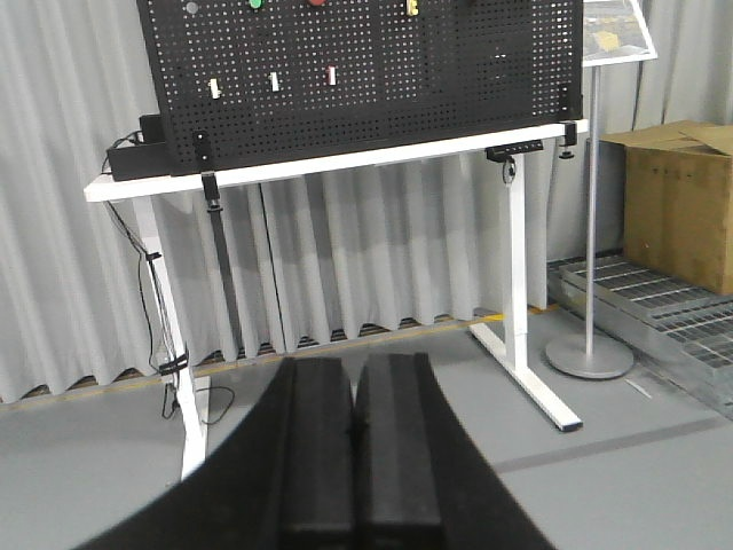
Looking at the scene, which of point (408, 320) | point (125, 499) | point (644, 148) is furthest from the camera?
point (408, 320)

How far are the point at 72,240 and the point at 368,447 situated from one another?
2.044 metres

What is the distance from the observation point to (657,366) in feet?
5.876

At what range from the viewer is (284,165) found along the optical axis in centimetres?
126.7

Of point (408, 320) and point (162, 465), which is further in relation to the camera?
point (408, 320)

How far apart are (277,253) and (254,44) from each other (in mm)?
918

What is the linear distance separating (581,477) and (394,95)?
1.031 m

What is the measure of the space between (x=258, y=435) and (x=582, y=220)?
253.4 cm

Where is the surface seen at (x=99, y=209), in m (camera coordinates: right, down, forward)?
(-0.843, -0.136, 1.887)

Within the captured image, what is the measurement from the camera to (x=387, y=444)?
8.8 centimetres

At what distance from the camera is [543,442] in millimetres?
1537

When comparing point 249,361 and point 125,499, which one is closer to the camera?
point 125,499

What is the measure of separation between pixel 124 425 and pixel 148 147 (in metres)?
1.011

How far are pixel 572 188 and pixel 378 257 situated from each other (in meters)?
0.894

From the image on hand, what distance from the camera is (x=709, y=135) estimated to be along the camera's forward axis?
1795 millimetres

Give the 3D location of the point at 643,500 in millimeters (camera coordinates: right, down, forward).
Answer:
(665, 574, 1305)

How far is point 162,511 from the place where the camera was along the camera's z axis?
70 mm

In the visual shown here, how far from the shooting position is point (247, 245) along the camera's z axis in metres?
1.994

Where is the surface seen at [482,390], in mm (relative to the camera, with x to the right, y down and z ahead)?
(412, 446, 1802)

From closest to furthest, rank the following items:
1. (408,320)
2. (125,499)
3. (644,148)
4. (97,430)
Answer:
(125,499) < (97,430) < (644,148) < (408,320)

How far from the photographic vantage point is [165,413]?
1833 millimetres

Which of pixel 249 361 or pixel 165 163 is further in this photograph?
pixel 249 361

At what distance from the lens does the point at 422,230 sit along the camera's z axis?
6.958 feet
